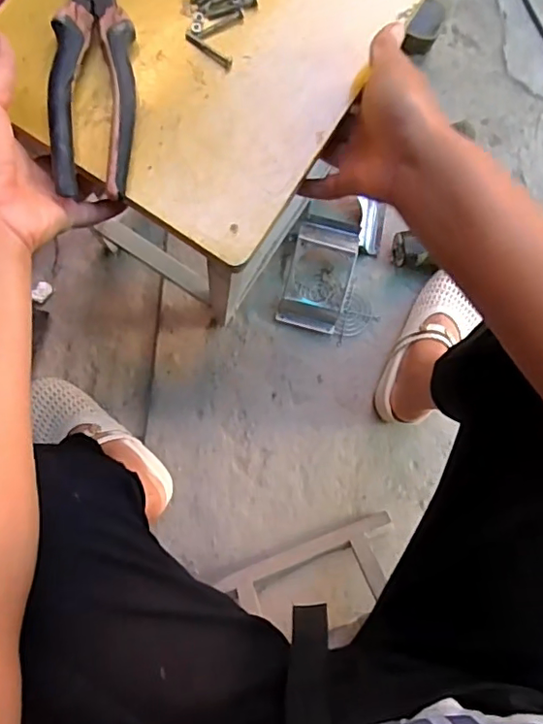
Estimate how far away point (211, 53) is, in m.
0.38
